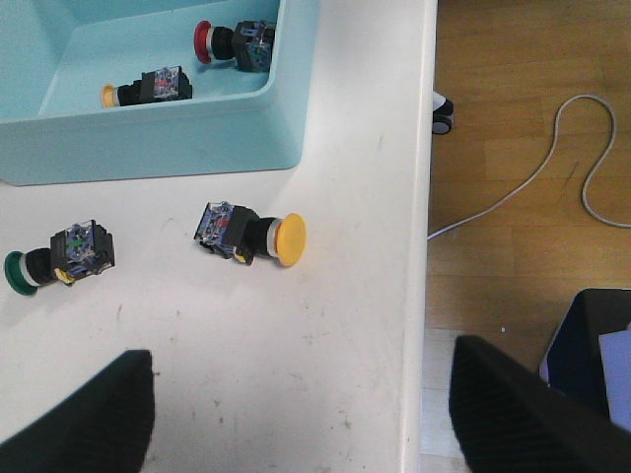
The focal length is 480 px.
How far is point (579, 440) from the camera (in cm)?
7.2
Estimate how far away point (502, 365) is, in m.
0.095
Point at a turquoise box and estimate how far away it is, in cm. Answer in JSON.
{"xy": [66, 48], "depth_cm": 51.2}
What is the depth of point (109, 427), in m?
0.087
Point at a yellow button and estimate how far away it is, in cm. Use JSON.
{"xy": [292, 229], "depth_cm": 31.9}
